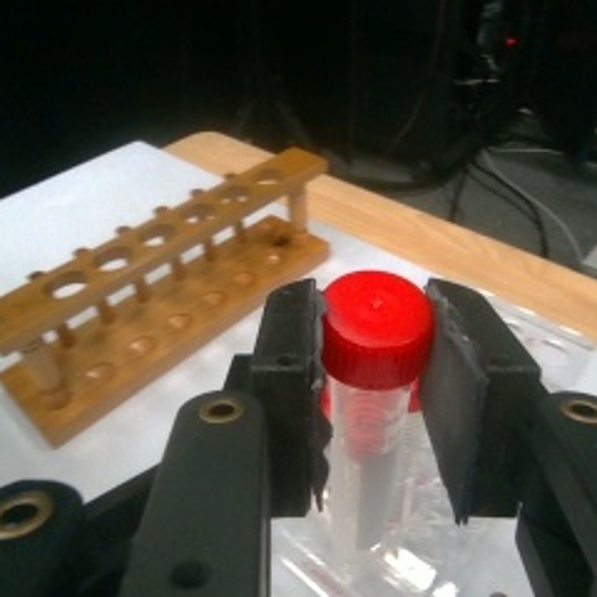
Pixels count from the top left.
> For a two-finger grasp, how wide is the wooden tube rack near x=108, y=317?
Options: 0.029 metres | 0.051 metres | 0.088 metres
0.088 metres
> The wooden tube rack near x=108, y=317 length?
Options: 0.233 metres | 0.608 metres | 0.377 metres | 0.982 metres
0.233 metres
